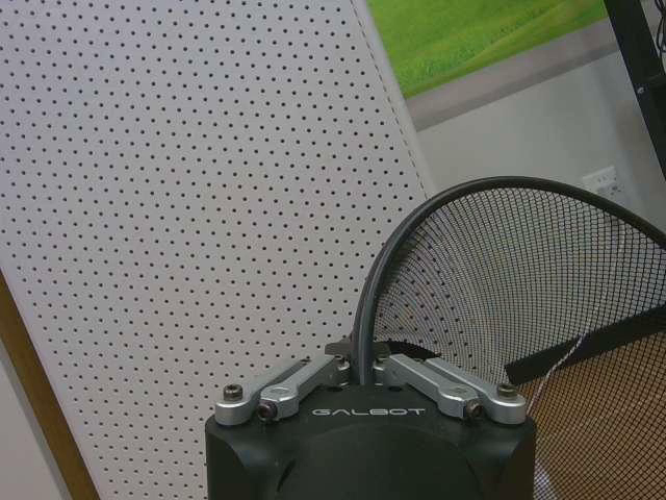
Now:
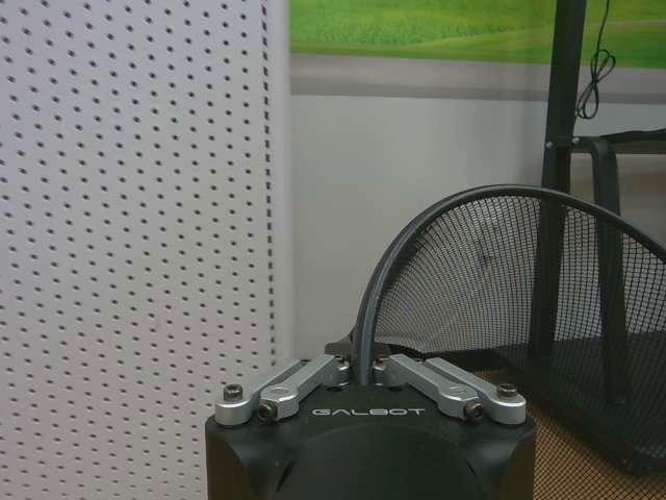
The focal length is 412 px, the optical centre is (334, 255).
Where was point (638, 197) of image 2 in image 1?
out of view
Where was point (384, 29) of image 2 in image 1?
[438, 60]
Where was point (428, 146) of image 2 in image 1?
[515, 140]
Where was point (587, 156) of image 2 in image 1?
out of view
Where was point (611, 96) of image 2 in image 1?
out of view
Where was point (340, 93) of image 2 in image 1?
[420, 128]
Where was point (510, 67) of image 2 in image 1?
[566, 38]
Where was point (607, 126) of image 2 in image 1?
out of view
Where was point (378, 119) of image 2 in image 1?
[461, 136]
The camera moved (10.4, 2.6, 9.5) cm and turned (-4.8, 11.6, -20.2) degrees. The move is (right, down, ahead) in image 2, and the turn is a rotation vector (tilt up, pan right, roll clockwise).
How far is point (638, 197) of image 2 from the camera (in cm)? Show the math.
In image 1: out of view, so can't triangulate
Depth ~ 109.3 cm
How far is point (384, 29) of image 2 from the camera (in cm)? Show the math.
In image 1: (438, 60)
Lens distortion: small
With the camera's turn undone = (438, 60) rotated by (4.8, -11.6, 20.2) degrees = (422, 61)
Parallax in x = 422 - 384 = 38 px
Pixels from centre = 422 - 334 = 88 px
Depth = (focal length * move right - pixels from centre * move ahead) / parallax = (412 * 10.4 - 88 * 9.5) / 38 = (4284.8 - 836) / 38 = 3448.8 / 38 = 90.8 cm
